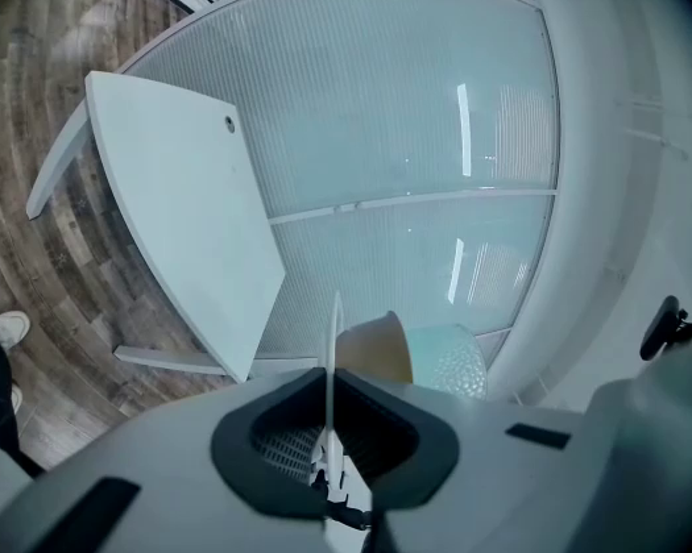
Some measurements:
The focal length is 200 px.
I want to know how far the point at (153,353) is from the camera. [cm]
about 57.4cm
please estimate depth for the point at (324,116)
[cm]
about 72.0cm
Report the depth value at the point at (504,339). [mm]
about 1615mm
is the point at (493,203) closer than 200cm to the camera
yes
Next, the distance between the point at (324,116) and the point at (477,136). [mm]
about 734mm
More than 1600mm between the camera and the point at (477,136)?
no
